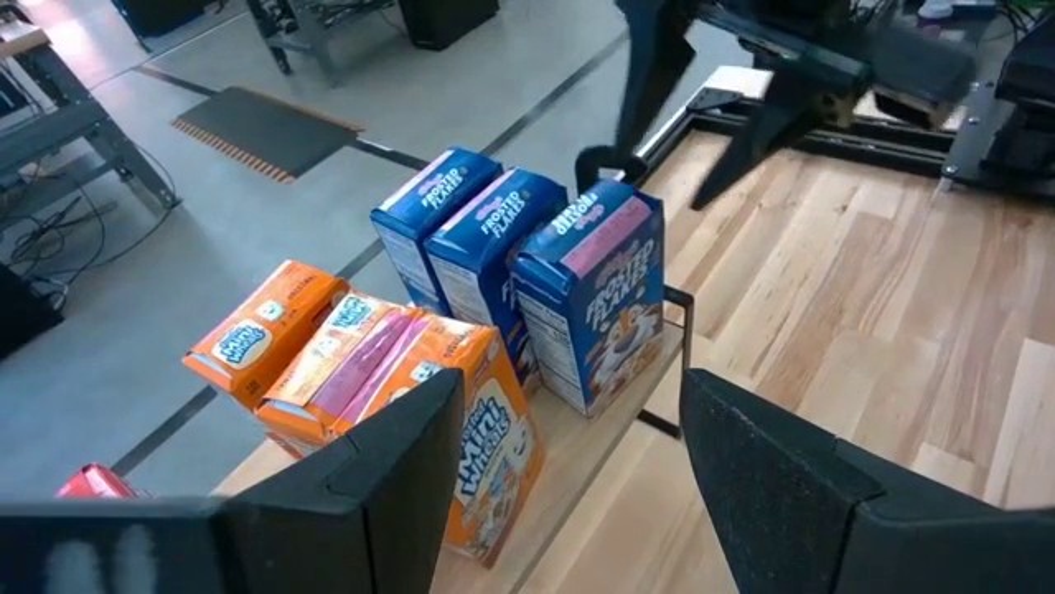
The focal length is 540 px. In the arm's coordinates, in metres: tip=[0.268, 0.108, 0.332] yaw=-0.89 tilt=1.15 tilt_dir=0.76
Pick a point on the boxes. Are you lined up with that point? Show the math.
Boxes: pixel (495, 248)
Where the gripper would land, going straight down: below the image
Error right in the image ≈ -0.040 m
Error up in the image ≈ 0.138 m
Image right, in the arm's axes = (cos(yaw), sin(yaw)) = (cos(-0.89), sin(-0.89)) = (0.629, -0.777)
Image up, in the arm's axes = (-sin(yaw), cos(yaw)) = (0.777, 0.629)
Move = error right × image right + error up × image up = -0.040 × (0.629, -0.777) + 0.138 × (0.777, 0.629) = (0.082, 0.118) m
New position = tip + move = (0.268, 0.108) + (0.082, 0.118) = (0.350, 0.226) m
Distance to move = √(0.082² + 0.118²) = 0.144 m
Lined up (within 0.02 m)? 0.144 ≥ 0.02, so no
